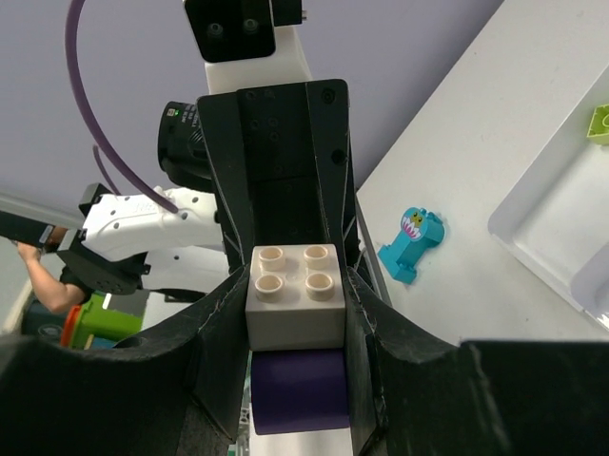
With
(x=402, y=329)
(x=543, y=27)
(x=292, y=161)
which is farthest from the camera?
(x=543, y=27)

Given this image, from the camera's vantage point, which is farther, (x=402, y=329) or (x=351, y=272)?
(x=351, y=272)

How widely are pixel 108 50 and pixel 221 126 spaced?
527 millimetres

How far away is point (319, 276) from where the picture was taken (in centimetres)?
12.6

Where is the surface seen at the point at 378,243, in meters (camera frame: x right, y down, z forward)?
(0.114, 0.030, 0.644)

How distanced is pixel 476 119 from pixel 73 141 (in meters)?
0.681

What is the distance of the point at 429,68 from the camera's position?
0.661 metres

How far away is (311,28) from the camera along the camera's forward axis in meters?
0.600

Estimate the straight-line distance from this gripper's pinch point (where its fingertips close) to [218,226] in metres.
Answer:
0.243

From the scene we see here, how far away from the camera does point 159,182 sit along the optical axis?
0.741m

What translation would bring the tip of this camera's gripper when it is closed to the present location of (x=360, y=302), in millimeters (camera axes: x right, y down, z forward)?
(18, 2, -48)

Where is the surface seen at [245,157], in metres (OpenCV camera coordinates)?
(-0.035, -0.036, 0.195)

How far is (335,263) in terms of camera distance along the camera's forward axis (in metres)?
0.137

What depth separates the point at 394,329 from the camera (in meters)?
0.084

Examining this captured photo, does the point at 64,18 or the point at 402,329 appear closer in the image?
the point at 402,329

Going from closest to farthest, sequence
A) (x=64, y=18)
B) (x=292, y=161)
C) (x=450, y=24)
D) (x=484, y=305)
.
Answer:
(x=292, y=161) → (x=484, y=305) → (x=64, y=18) → (x=450, y=24)

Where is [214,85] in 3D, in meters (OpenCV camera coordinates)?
(-0.054, -0.078, 0.207)

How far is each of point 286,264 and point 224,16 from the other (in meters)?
0.131

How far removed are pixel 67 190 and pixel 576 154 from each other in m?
0.840

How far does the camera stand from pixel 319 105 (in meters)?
0.193

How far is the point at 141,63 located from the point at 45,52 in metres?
0.140

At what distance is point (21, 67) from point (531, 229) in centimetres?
75.9

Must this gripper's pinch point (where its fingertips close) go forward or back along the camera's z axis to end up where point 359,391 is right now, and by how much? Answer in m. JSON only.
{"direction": "back", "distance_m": 0.068}

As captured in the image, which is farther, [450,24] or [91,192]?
[450,24]

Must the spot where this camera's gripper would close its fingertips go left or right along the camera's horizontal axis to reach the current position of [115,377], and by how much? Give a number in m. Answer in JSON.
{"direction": "left", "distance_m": 0.019}

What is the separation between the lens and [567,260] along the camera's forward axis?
35.2 centimetres

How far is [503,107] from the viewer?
488mm
